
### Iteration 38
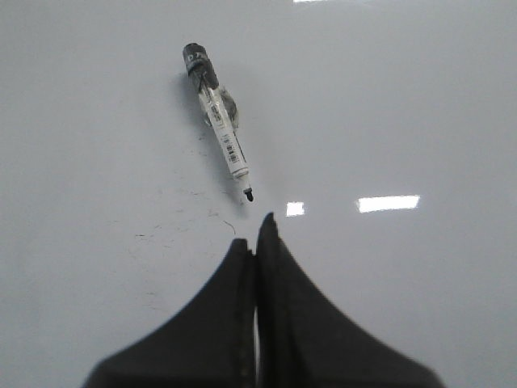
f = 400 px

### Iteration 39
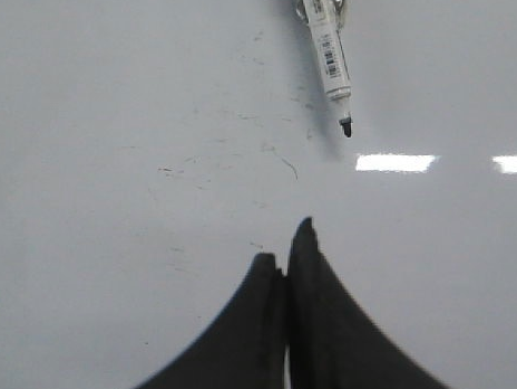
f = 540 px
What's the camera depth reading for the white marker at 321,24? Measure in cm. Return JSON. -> {"answer_cm": 29.4}
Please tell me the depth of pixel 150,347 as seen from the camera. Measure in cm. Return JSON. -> {"answer_cm": 33.1}
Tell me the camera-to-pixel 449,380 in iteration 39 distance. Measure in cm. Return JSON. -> {"answer_cm": 31.0}
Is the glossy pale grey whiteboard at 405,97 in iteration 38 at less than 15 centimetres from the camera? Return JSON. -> {"answer": false}
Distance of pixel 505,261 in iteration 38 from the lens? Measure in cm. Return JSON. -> {"answer_cm": 32.1}
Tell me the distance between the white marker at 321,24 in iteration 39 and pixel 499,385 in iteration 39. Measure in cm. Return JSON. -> {"answer_cm": 22.3}
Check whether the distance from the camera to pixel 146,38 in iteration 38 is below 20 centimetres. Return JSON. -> {"answer": false}
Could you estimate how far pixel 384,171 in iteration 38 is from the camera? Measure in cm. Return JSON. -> {"answer_cm": 33.5}
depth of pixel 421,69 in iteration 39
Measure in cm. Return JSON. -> {"answer_cm": 31.3}
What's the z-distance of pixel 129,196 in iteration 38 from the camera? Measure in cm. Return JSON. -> {"answer_cm": 33.2}
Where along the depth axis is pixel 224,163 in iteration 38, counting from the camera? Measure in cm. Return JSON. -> {"answer_cm": 33.7}
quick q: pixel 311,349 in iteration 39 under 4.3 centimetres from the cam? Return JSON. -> {"answer": false}
